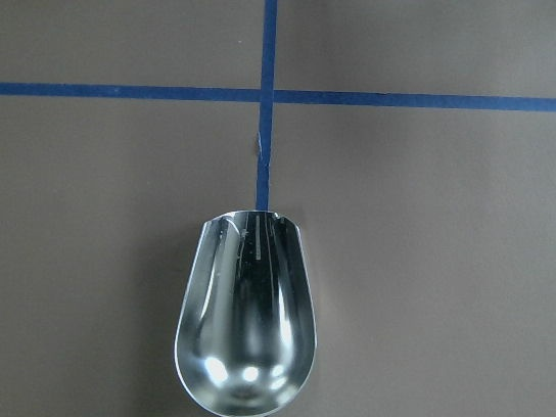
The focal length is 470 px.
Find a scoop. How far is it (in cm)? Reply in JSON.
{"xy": [246, 329], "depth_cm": 33.9}
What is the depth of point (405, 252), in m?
0.368
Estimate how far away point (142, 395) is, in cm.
36.9
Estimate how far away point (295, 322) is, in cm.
34.1
